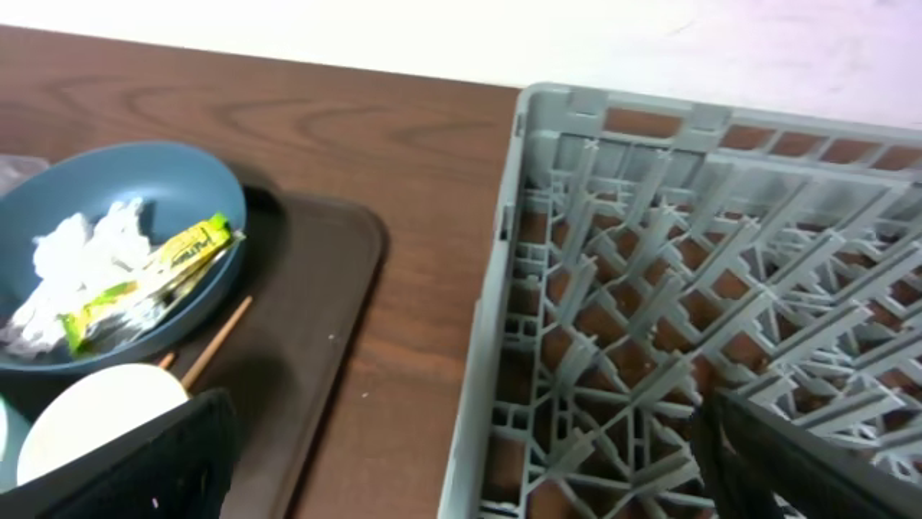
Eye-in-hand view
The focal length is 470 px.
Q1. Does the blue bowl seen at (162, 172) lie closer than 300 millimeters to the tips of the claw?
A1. No

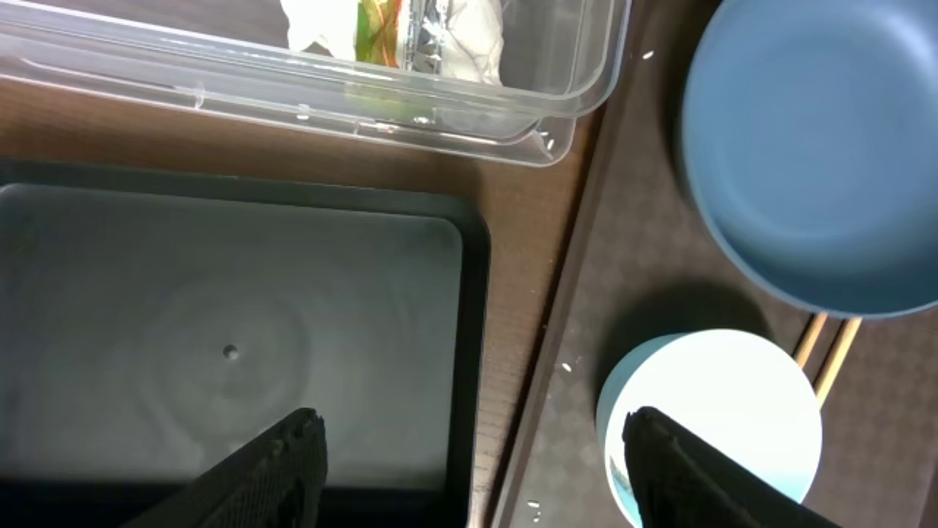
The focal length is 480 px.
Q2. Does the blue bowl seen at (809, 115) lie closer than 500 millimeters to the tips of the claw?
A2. Yes

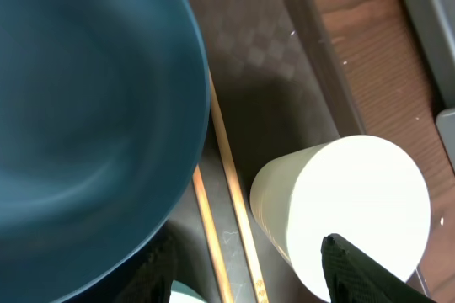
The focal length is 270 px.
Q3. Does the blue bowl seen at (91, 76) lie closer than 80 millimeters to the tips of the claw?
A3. No

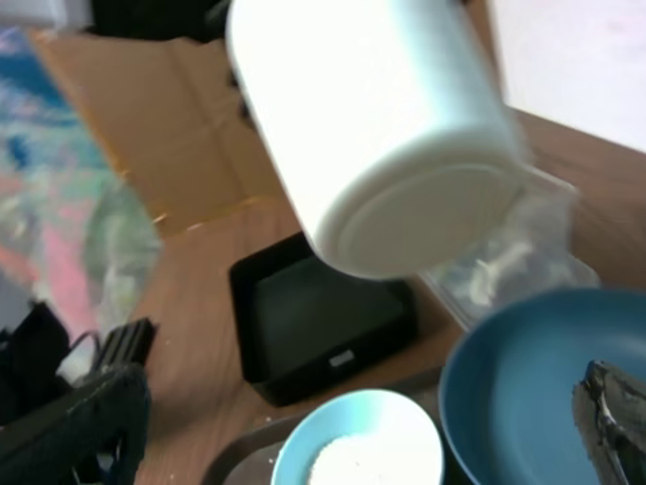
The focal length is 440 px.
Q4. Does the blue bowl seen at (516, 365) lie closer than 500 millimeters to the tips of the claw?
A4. Yes

